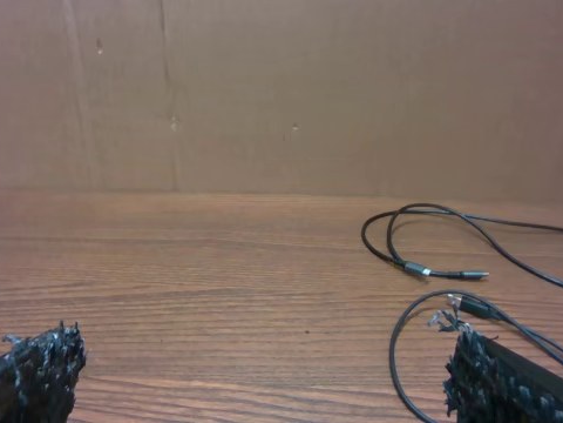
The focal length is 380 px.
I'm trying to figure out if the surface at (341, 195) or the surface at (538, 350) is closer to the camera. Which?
surface at (538, 350)
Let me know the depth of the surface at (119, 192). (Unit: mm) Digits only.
635
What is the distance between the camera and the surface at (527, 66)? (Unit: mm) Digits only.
552
